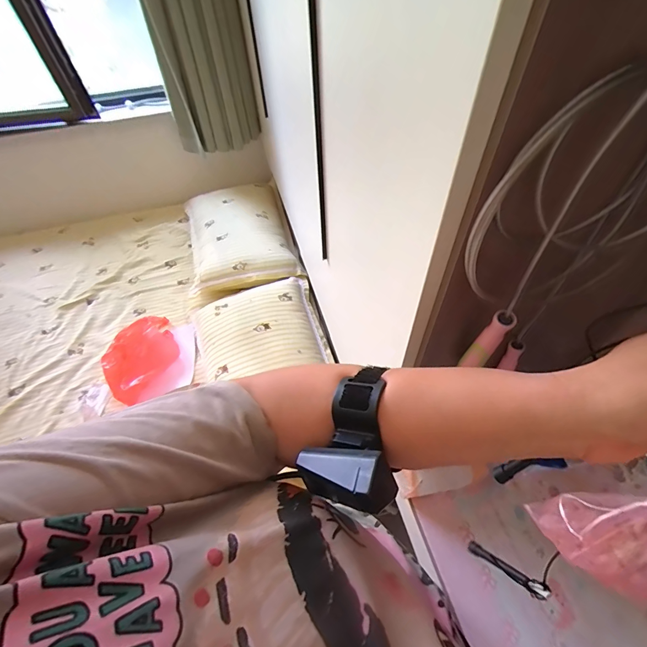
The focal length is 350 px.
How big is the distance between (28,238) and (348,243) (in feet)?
5.069

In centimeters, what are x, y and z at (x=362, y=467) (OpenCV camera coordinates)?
(2.5, 9.2, 22.8)

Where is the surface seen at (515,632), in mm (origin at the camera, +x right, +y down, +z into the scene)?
(301, 486, 558)

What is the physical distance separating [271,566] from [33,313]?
4.995ft

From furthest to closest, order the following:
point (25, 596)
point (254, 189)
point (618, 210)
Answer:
1. point (254, 189)
2. point (618, 210)
3. point (25, 596)

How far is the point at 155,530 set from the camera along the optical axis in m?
0.196

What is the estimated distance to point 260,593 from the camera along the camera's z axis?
0.188 m

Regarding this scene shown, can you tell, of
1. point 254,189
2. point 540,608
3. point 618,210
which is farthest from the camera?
point 254,189

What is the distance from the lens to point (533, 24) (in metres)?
0.181

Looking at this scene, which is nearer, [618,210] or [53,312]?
[618,210]

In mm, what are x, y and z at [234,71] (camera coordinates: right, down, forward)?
(-309, -873, 1231)

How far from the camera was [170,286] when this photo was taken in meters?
1.376

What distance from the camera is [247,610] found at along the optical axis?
0.176 metres

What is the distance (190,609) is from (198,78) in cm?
148.4

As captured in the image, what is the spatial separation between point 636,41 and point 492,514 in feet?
2.272

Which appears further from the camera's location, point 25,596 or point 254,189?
point 254,189

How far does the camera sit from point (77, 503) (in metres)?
0.173

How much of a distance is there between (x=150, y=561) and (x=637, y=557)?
37.6 centimetres

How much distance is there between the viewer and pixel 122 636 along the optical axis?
0.465 feet

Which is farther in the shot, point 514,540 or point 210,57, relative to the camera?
point 210,57

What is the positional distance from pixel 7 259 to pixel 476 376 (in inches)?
72.11

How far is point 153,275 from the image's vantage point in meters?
1.394

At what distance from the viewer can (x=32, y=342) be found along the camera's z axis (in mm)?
1240
